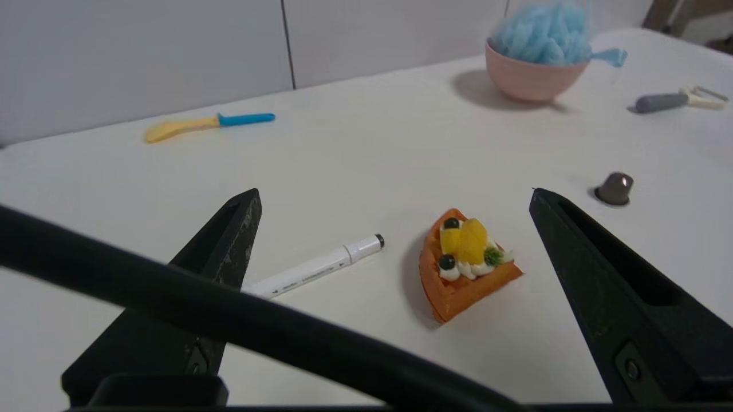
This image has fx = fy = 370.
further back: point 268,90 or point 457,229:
Point 268,90
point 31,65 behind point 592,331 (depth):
36.5cm
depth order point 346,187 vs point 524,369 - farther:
Point 346,187
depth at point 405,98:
57.4cm
